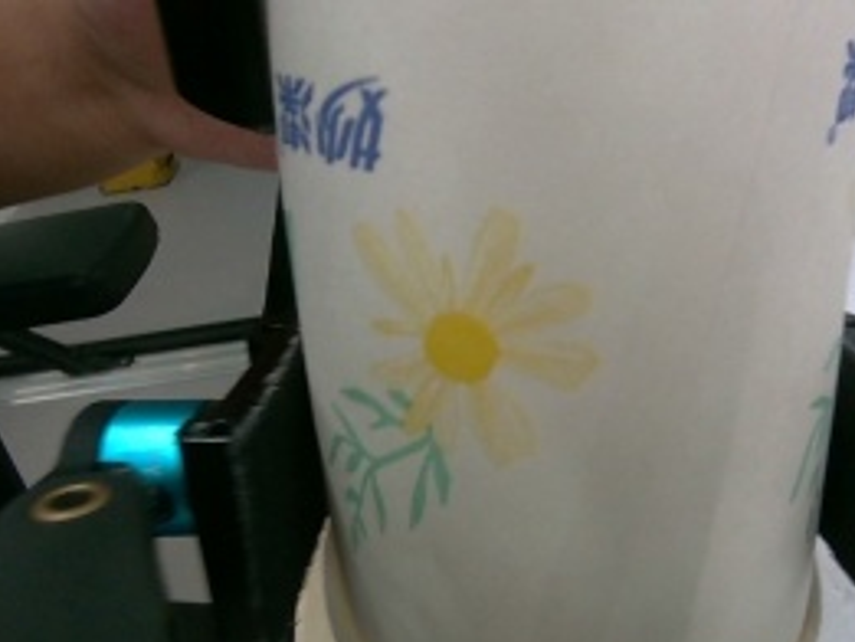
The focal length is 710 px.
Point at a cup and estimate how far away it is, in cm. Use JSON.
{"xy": [545, 247], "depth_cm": 6.4}
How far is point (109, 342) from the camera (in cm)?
153.7
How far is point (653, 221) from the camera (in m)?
0.063
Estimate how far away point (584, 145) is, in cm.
6.0
